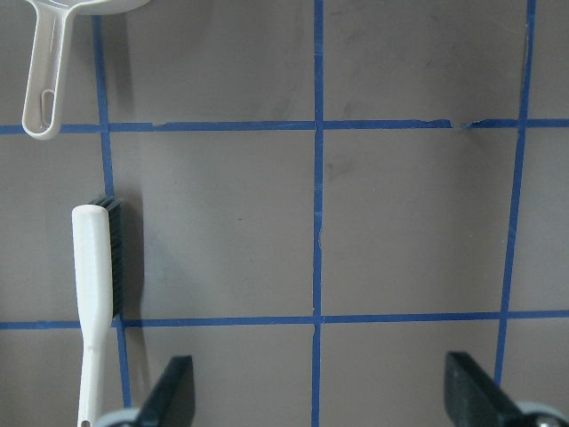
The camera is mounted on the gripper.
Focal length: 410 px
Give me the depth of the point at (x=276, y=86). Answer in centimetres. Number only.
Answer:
45.9
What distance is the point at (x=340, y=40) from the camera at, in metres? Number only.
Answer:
0.452
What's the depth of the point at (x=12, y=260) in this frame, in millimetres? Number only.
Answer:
490
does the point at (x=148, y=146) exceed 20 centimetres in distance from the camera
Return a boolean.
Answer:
True
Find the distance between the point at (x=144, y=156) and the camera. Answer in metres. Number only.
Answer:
0.470
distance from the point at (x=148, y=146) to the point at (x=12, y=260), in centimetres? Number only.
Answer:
21.7
